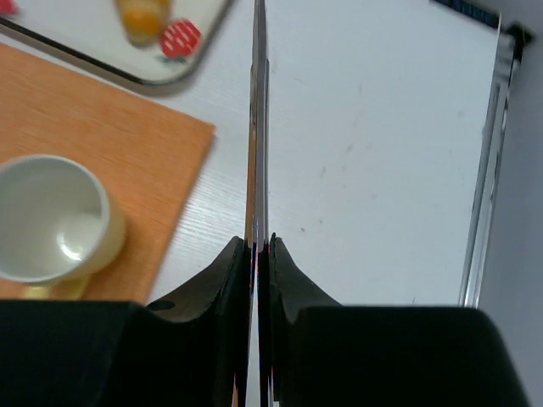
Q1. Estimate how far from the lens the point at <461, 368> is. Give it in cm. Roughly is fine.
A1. I'd say 3 centimeters.

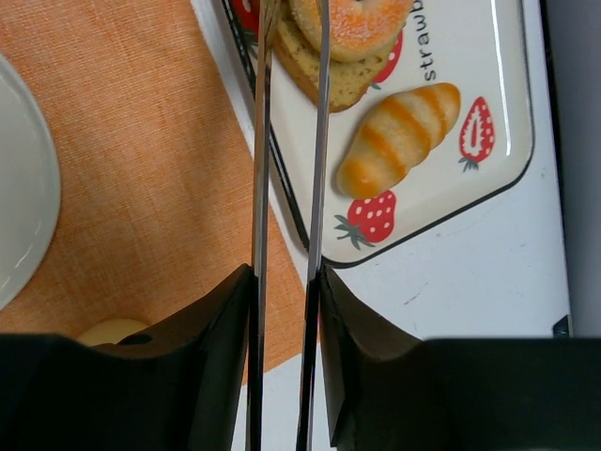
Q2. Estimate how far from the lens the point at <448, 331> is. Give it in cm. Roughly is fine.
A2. I'd say 40 centimeters.

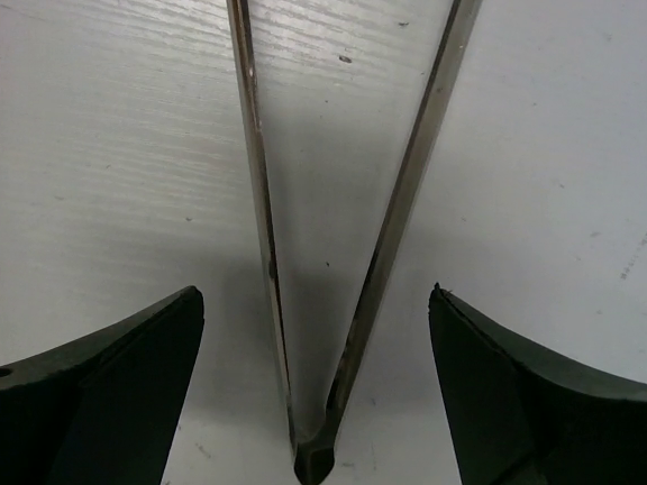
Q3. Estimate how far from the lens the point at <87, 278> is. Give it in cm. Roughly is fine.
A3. I'd say 17 centimeters.

